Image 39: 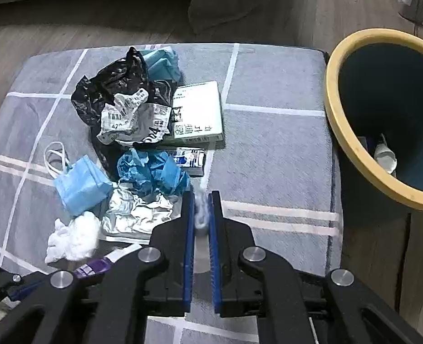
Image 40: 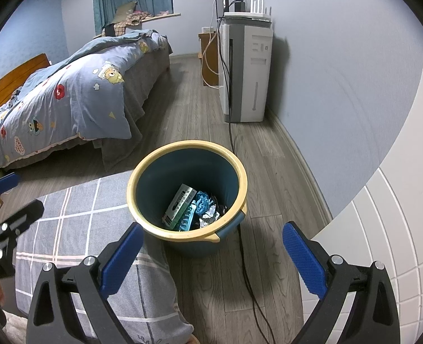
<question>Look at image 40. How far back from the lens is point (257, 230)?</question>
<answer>approximately 54.8 cm</answer>
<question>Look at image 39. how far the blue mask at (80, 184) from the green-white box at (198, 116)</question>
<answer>approximately 15.0 cm</answer>
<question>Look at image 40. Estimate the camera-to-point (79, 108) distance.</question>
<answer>approximately 53.6 cm</answer>
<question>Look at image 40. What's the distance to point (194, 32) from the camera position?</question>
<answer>approximately 223.9 cm</answer>
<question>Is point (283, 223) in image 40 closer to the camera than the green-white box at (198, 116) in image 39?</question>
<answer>nope</answer>
